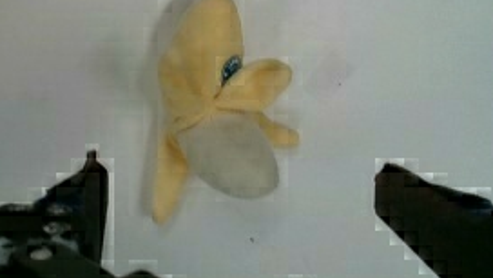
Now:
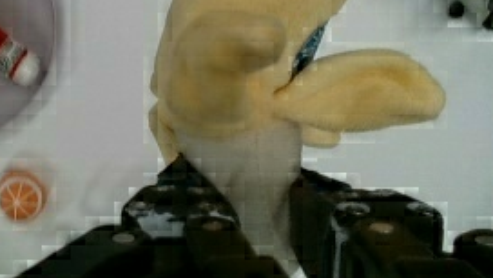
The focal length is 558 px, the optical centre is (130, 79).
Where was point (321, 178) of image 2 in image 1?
on the gripper
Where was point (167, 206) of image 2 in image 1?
on the gripper
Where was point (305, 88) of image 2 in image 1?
moved
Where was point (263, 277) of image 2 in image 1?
on the gripper
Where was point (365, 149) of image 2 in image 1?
out of view
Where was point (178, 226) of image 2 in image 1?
on the gripper
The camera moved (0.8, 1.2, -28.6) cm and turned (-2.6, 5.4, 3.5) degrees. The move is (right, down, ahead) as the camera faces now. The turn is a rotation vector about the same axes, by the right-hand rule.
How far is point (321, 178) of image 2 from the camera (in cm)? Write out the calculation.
Same point in image 1: it moves with the camera, so can't triangulate
Depth ≈ 14.7 cm
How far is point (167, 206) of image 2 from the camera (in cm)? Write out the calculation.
Same point in image 1: it moves with the camera, so can't triangulate
Depth ≈ 12.5 cm
